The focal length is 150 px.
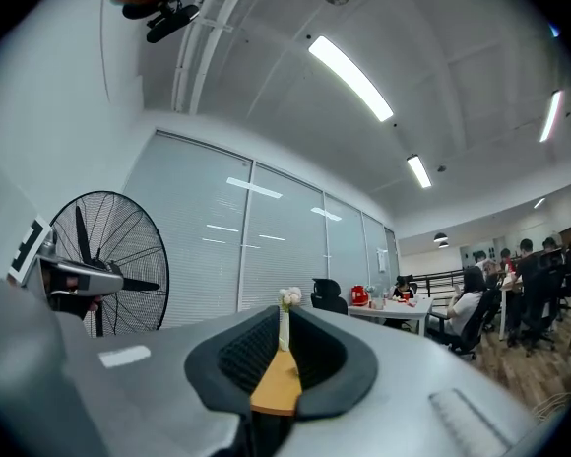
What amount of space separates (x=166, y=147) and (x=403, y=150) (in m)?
4.175

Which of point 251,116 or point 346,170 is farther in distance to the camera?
point 346,170

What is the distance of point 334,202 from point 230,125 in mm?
1843

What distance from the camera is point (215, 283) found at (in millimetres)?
1100

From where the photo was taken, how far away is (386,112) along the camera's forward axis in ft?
4.358

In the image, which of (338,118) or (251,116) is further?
(338,118)

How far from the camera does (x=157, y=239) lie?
0.526 meters

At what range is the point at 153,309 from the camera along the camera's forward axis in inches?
17.40

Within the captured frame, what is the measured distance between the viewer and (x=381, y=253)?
297.0 centimetres

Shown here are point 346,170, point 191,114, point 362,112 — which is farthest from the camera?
point 346,170

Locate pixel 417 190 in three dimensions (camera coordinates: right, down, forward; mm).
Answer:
(3894, -1128, 3512)

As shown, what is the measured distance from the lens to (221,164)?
139.5cm

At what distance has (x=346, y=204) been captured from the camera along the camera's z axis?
2.536 meters

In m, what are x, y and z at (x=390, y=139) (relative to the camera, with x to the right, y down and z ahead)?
(2.161, -1.837, 2.460)

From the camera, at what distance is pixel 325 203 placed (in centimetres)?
217.6

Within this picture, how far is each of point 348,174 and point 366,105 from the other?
1375mm

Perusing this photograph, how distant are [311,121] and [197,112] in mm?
1858

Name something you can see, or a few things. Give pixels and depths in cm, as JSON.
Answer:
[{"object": "slender white vase", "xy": [284, 330], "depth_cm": 71.0}]
